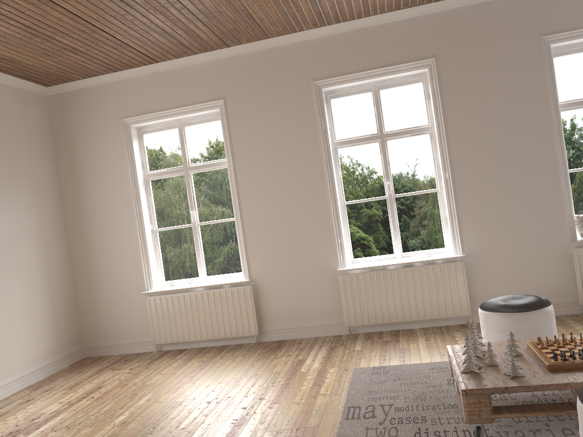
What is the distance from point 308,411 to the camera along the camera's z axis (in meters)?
3.29

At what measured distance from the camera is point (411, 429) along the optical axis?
281 centimetres

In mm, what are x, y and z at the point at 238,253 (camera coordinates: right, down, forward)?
(-589, 387, 5585)

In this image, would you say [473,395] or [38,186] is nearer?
[473,395]

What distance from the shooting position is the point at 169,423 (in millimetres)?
3417

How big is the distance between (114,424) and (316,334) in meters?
2.25

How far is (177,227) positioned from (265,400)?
267 centimetres

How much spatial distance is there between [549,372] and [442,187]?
274cm

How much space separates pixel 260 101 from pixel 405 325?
2.71 metres

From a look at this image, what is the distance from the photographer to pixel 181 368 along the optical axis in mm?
4747

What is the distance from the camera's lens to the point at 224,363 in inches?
185

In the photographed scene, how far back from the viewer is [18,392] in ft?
15.5

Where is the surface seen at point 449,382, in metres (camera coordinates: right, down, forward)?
(1.07, 1.12, 3.43)

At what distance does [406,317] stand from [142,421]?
2635 millimetres

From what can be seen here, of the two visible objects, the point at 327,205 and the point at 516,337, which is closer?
the point at 516,337

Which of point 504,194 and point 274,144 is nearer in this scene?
point 504,194

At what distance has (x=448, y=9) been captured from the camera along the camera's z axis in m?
4.84

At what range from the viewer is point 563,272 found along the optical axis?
472 cm

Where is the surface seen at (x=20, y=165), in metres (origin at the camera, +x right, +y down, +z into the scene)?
(-2.80, -0.54, 5.21)

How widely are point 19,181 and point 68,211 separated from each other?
0.71 meters

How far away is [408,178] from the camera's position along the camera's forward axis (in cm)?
518

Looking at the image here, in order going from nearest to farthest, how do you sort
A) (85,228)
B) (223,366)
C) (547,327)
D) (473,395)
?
1. (473,395)
2. (547,327)
3. (223,366)
4. (85,228)

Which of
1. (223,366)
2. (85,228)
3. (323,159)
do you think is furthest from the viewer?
(85,228)
